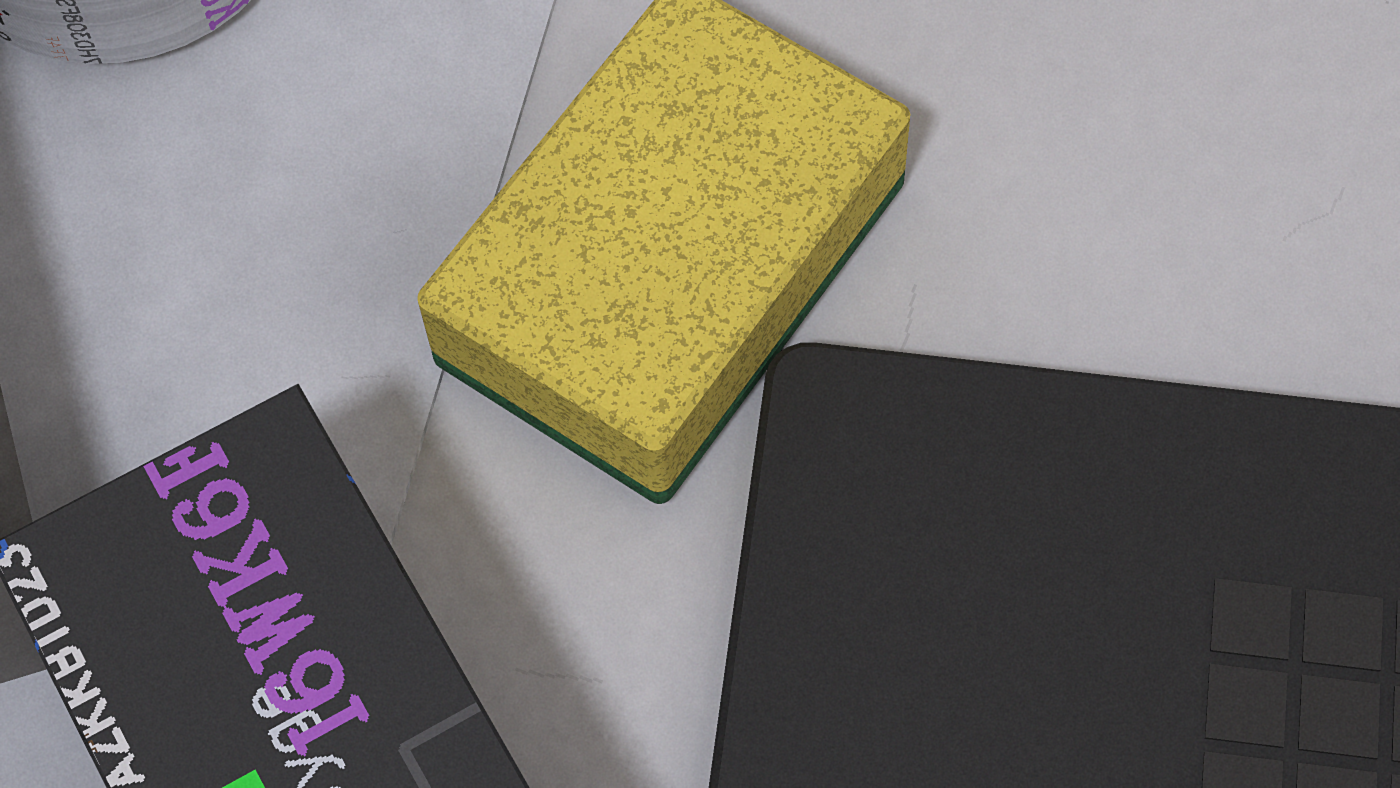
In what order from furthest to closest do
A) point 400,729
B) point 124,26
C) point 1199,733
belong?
point 124,26
point 1199,733
point 400,729

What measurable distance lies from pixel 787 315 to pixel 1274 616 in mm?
122

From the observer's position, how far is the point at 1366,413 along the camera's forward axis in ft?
1.924

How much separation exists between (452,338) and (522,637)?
0.066 meters

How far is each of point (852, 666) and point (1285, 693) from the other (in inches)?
3.52

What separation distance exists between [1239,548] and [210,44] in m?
0.267

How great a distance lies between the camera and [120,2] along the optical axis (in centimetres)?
61.2

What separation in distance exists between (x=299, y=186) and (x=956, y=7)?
0.161m

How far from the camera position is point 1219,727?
0.557m

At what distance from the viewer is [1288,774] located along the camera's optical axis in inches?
21.81

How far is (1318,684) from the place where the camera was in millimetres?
561

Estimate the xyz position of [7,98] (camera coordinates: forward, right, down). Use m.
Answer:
(0.638, -0.163, -0.069)

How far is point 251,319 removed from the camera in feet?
2.010

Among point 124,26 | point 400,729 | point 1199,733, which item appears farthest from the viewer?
point 124,26

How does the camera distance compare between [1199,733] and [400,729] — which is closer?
[400,729]

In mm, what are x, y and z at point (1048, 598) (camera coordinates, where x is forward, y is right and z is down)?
(571, 73, 43)

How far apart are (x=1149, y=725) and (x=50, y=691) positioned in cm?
23.2

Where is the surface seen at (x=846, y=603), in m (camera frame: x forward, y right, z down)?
(0.571, 0.031, 0.044)

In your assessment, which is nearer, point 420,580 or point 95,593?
point 95,593

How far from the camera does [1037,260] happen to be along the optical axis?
0.617 m

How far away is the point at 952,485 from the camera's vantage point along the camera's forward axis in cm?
58.2

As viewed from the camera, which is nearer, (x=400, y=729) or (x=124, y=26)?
(x=400, y=729)

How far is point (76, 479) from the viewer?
0.598 metres
